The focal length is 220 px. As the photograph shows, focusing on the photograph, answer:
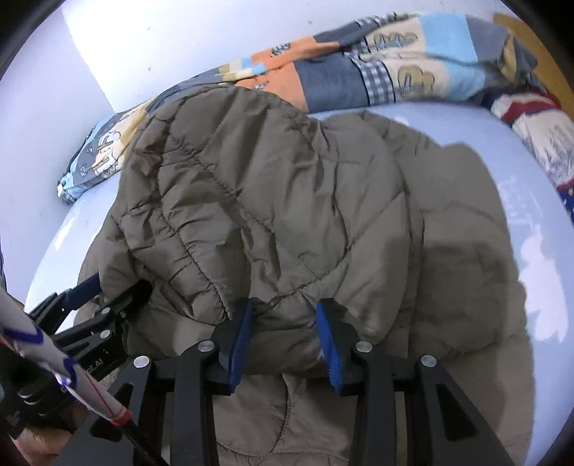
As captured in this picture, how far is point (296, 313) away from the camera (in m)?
0.113

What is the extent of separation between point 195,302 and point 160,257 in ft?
0.126

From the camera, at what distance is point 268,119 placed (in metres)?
0.137

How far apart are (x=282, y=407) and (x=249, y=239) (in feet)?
0.353

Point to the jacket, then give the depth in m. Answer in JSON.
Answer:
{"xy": [273, 201], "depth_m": 0.131}

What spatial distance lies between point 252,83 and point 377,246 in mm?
452

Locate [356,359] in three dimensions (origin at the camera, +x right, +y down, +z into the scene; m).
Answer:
(0.026, 0.040, 0.069)

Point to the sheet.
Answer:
[531,229]

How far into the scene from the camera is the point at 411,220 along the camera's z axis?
130 mm

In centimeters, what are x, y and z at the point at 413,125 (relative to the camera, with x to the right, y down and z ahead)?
(22.6, -21.1, 28.9)

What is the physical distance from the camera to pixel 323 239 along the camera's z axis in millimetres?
121

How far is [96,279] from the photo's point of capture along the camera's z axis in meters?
0.151

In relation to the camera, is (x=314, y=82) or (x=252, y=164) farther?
(x=314, y=82)

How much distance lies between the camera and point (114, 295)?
0.456ft

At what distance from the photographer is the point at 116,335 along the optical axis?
9.2 cm

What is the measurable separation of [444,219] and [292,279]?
11.7cm

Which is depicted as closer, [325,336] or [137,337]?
[325,336]

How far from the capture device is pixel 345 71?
301mm

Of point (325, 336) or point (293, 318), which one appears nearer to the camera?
point (325, 336)
